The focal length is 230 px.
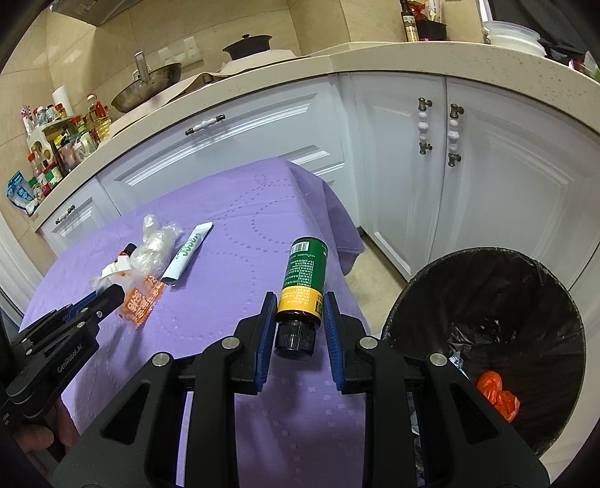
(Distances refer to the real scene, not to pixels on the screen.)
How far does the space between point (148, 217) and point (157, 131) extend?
0.448 meters

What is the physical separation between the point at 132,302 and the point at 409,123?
1.796 ft

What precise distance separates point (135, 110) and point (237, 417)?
884 mm

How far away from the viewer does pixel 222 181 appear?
0.345 metres

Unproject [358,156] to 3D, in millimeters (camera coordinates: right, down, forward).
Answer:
(188, -286, 717)

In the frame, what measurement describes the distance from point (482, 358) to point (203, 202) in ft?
1.558

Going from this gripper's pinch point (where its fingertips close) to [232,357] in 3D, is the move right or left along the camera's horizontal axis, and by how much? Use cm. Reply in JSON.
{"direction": "left", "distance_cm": 2.5}

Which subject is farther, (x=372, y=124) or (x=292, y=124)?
(x=292, y=124)

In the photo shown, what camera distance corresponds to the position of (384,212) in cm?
71.4

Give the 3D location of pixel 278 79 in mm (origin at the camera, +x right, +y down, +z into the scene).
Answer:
(-64, -441, 510)

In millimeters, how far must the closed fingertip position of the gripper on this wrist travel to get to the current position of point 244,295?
59

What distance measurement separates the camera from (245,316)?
153 millimetres

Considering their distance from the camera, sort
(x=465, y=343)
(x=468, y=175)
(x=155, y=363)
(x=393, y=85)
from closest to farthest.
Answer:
1. (x=155, y=363)
2. (x=465, y=343)
3. (x=468, y=175)
4. (x=393, y=85)

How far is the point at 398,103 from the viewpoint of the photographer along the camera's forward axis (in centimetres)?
41.0

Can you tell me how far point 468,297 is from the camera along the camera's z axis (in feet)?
0.846

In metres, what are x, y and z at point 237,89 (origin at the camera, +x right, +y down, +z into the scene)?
(-0.167, -0.401, 0.495)

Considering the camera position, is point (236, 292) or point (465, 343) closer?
point (236, 292)

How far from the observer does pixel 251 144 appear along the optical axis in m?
0.616

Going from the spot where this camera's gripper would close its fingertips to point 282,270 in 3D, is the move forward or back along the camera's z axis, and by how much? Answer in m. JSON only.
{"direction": "forward", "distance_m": 0.051}

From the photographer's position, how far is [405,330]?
21.5 centimetres

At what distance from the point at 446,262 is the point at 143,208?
0.509m

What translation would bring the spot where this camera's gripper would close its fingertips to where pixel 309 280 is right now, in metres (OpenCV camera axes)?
(0.003, -0.017, -0.011)

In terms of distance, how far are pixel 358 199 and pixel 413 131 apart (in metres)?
0.462

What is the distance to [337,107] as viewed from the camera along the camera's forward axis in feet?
2.052

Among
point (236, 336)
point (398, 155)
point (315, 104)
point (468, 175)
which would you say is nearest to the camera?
point (236, 336)

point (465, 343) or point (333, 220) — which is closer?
point (465, 343)

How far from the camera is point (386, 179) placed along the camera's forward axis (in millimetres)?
616
